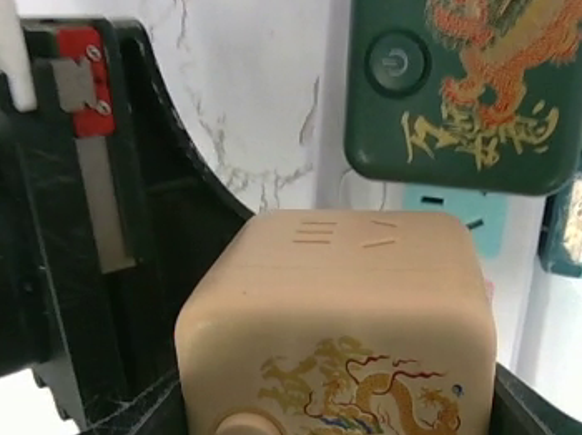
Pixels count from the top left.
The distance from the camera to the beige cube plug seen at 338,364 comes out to 10.9cm.
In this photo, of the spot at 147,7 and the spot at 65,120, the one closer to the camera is the spot at 65,120.
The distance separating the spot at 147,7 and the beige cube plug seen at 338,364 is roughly 20.1cm.
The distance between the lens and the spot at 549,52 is 14.2cm.
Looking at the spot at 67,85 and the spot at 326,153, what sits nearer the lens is the spot at 67,85.
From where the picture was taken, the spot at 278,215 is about 15.5cm away.
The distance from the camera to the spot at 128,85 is 14.8cm.
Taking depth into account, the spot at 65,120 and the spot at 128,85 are 2.4cm apart.
